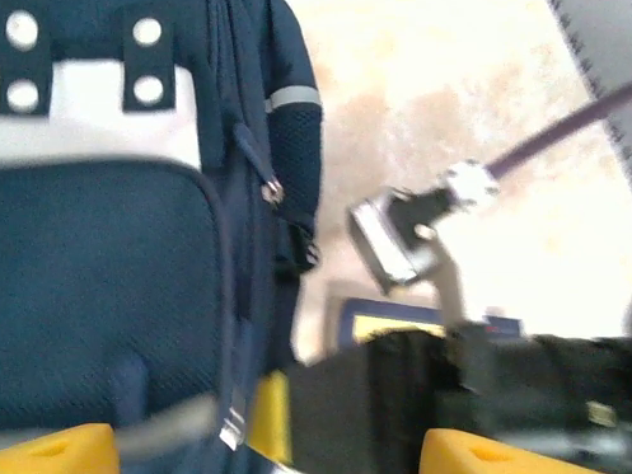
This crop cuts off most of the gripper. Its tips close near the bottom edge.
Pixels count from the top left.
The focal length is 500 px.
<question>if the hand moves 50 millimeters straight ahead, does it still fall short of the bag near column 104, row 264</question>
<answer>Yep</answer>
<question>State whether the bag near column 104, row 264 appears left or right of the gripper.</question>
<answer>Left</answer>
